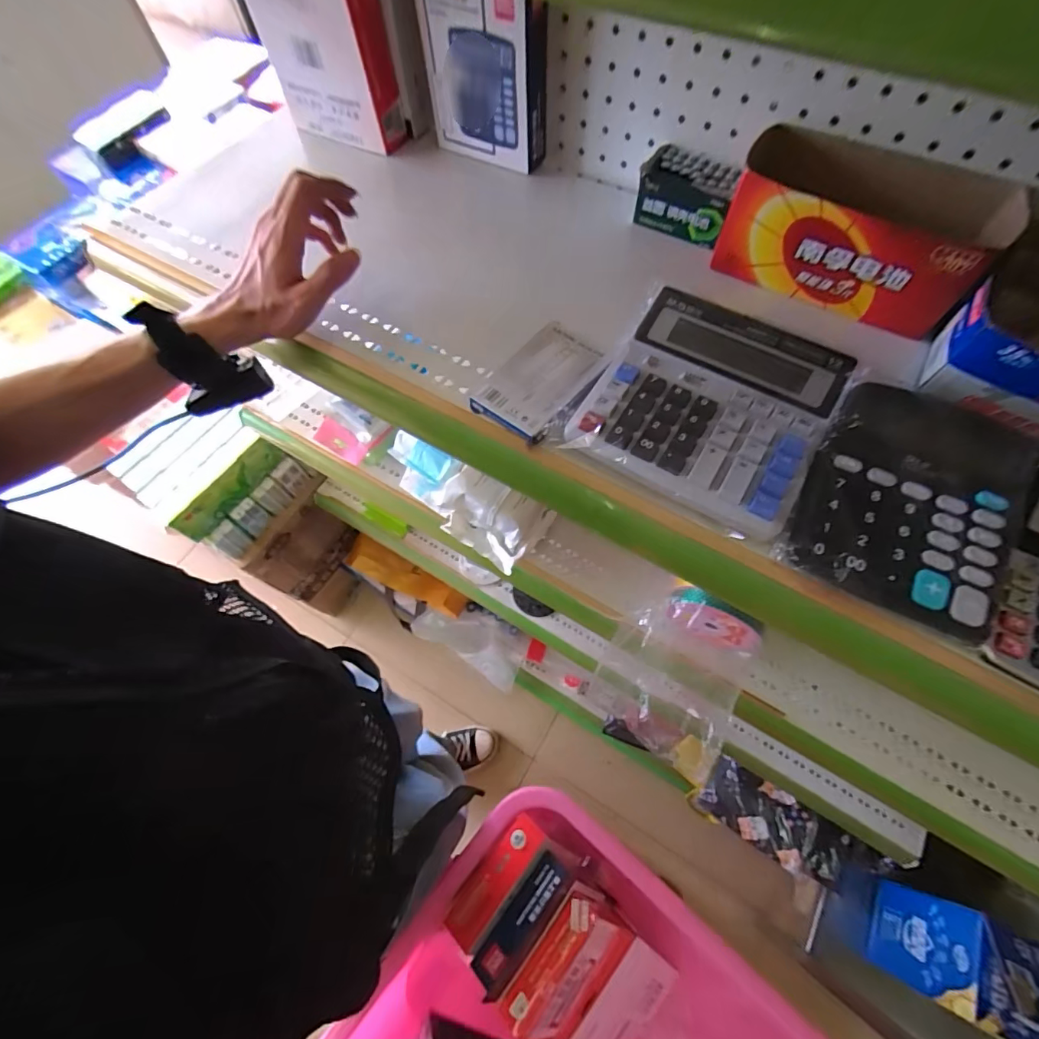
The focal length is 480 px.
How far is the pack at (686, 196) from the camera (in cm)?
47.1
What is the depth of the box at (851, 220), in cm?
40.6
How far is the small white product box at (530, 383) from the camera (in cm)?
37.6
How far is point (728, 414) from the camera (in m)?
0.335
